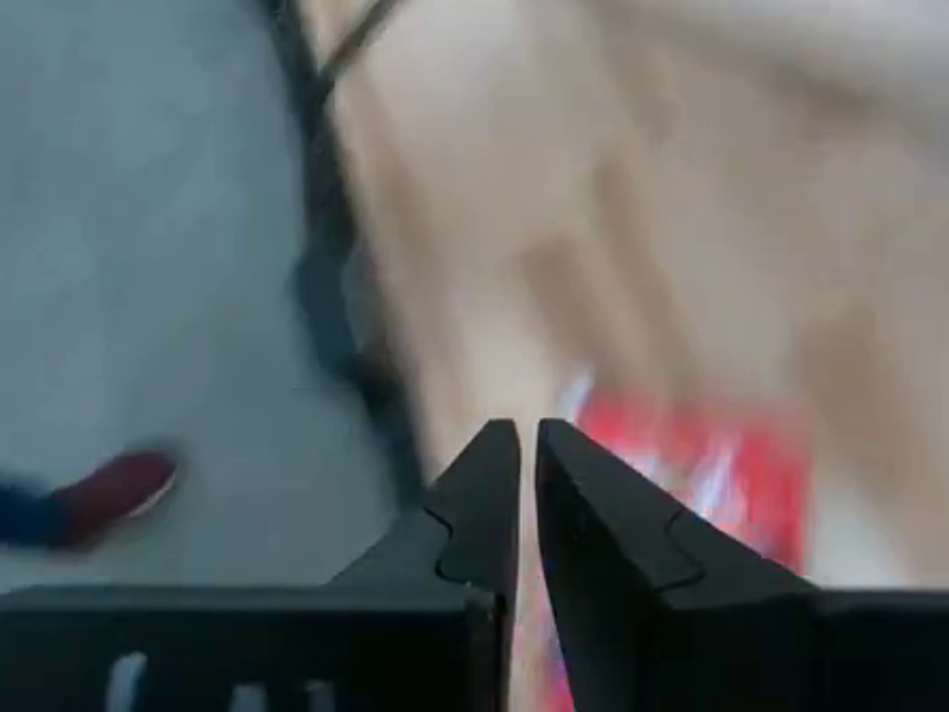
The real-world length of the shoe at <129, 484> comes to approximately 18 cm.
